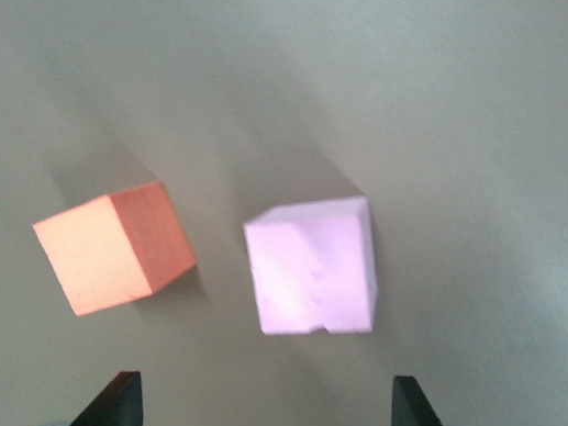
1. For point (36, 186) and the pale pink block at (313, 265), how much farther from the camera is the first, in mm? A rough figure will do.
Approx. 102 mm
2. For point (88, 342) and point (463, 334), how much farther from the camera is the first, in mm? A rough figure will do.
Approx. 75 mm
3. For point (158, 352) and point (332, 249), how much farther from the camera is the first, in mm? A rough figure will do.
Approx. 112 mm
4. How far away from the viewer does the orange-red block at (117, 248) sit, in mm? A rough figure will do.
Approx. 244 mm
